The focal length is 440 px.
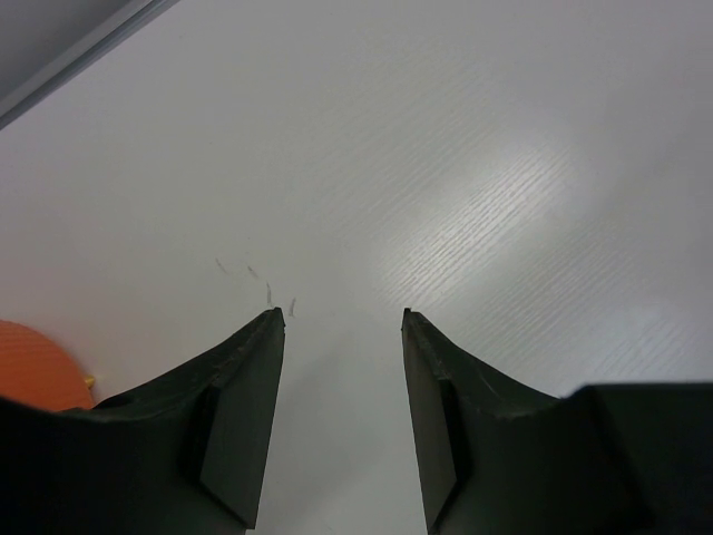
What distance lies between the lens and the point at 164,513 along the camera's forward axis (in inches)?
2.63

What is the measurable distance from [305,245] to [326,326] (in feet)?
0.186

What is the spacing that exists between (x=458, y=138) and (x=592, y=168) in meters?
0.098

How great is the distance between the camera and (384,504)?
28.1 cm

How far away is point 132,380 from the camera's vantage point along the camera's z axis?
288 millimetres

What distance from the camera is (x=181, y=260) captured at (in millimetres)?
298

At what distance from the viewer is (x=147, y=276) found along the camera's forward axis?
29.6 centimetres

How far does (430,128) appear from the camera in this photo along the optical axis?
1.021 ft

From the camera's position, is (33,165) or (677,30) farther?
(677,30)

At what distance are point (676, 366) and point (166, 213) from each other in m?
0.366

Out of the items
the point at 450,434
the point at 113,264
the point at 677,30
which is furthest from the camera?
the point at 677,30

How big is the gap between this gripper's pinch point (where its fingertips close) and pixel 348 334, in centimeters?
14.7

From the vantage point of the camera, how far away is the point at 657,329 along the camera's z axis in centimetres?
29.8

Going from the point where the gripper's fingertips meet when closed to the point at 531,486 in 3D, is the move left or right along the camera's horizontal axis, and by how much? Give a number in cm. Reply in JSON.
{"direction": "right", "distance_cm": 2.5}

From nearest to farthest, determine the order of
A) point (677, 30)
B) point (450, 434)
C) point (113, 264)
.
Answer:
point (450, 434) < point (113, 264) < point (677, 30)

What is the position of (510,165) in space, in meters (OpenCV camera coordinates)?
(0.107, -0.073, 0.309)

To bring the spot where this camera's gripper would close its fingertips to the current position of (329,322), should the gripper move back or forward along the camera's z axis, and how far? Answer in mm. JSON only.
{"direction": "forward", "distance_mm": 145}

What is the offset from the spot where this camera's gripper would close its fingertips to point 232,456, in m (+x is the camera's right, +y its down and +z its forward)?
(-0.021, 0.022, -0.057)

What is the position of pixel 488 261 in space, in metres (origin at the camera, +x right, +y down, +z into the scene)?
(0.088, -0.005, 0.301)

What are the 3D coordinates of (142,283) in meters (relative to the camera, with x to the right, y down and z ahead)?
(-0.149, 0.011, 0.295)

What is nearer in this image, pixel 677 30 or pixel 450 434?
pixel 450 434

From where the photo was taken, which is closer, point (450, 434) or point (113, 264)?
point (450, 434)

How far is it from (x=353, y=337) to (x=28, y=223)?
23.7 centimetres

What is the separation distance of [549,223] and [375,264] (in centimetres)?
12.6

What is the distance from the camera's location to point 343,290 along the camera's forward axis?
297mm

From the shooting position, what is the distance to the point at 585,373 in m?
0.293

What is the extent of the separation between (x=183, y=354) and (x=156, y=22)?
0.788ft
